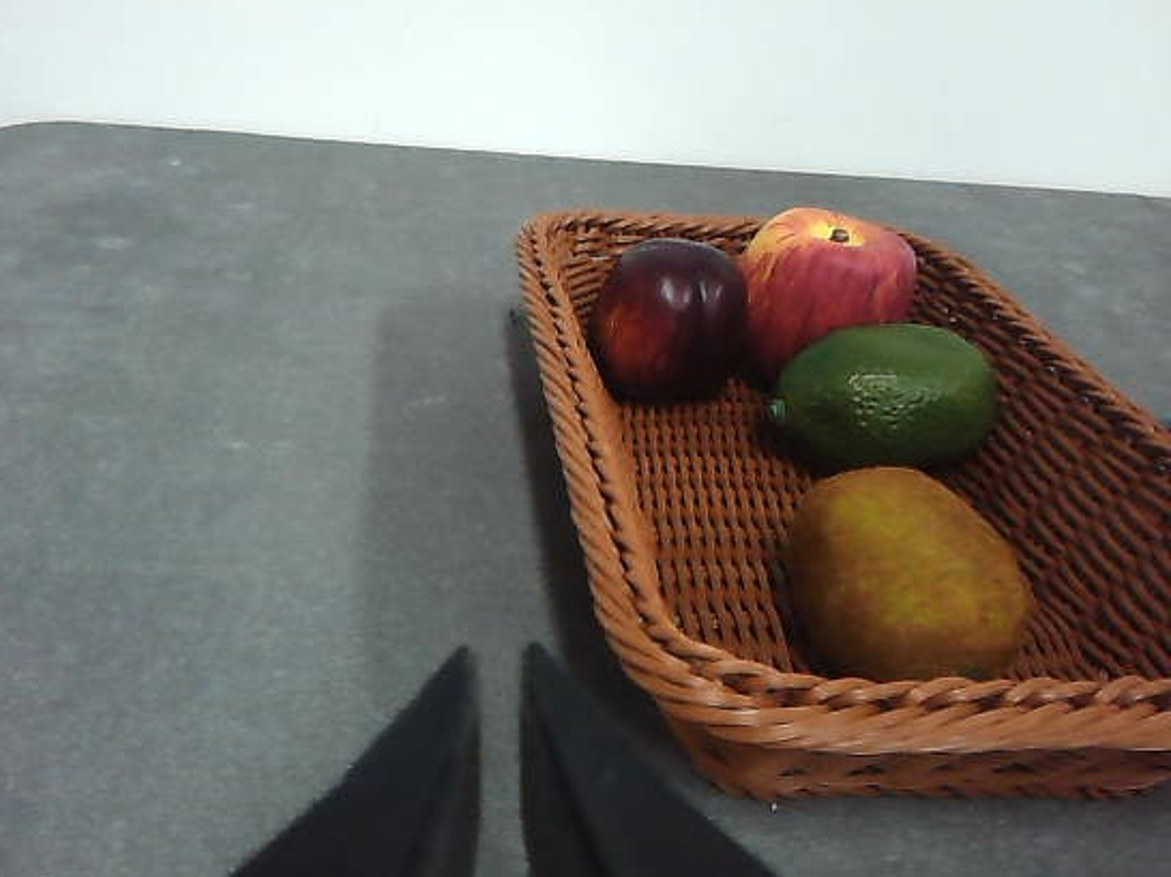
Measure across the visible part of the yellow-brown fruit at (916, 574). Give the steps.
Actual size: about 6.3 cm
Edges: (786, 574), (1021, 574)
Size in the image = 1021 - 786 = 235 px
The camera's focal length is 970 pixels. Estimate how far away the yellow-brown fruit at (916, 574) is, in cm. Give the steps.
Depth = focal length * actual size / size in the image = 970 * 6.3 / 235 = 26.0 cm
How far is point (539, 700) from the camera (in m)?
0.105
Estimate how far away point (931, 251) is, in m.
0.429
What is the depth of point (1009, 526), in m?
0.338
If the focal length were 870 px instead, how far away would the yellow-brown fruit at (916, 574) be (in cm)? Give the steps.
Depth = focal length * actual size / size in the image = 870 * 6.3 / 235 = 23.3 cm
